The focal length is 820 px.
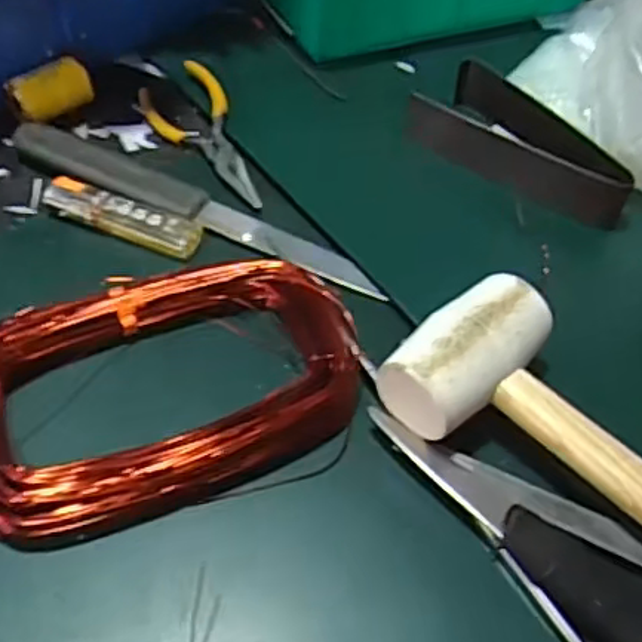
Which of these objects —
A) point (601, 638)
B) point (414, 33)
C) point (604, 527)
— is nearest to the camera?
point (601, 638)

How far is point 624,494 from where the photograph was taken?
0.329m

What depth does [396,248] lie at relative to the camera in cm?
52.7

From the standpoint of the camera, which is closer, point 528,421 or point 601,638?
point 601,638

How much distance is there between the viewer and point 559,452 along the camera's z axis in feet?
1.121

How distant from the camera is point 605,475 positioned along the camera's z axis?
1.096ft

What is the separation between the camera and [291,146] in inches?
21.15

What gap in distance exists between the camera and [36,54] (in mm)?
497

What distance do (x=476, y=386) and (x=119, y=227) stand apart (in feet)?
0.696

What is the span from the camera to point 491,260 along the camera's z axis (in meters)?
0.494

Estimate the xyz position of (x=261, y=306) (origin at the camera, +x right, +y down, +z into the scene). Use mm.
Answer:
(-29, -7, 410)

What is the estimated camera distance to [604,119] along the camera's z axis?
0.474 metres

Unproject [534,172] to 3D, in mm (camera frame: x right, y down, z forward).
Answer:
(122, -84, 466)

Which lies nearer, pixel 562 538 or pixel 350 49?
pixel 562 538

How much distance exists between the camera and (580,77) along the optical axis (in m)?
0.498

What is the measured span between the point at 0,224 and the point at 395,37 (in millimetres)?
290

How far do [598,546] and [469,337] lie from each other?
3.98 inches

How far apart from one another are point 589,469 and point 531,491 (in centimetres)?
2.9

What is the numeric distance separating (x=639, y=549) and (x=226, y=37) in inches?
16.20

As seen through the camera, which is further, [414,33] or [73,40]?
[414,33]

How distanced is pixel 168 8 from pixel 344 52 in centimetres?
12.3

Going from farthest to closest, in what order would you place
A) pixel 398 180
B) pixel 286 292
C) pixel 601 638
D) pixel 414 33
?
pixel 414 33, pixel 398 180, pixel 286 292, pixel 601 638

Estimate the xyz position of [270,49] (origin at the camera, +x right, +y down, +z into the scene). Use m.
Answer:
(-0.033, -0.179, 0.543)
